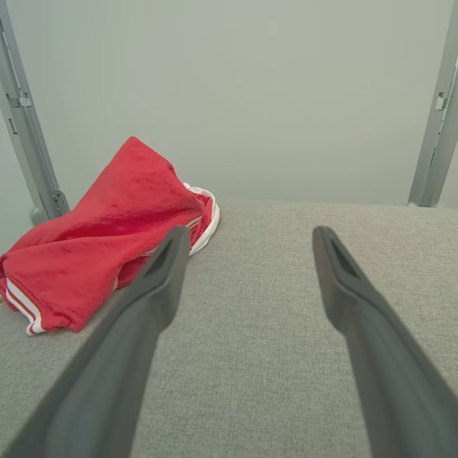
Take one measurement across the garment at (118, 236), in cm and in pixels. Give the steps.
True size ≈ 19.9 cm
Endpoints: (28, 319), (179, 180)
Apparent size = √((179 - 28)² + (319 - 180)²) = 205 px
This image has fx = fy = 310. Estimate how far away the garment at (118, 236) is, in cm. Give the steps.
Depth = focal length · true size / apparent size = 310 · 19.9 / 205 = 30.1 cm
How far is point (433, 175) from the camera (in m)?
0.740
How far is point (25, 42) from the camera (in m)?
0.726
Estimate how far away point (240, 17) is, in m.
0.647
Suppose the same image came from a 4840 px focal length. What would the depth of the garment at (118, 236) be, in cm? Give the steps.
Depth = focal length · true size / apparent size = 4840 · 19.9 / 205 = 469.8 cm
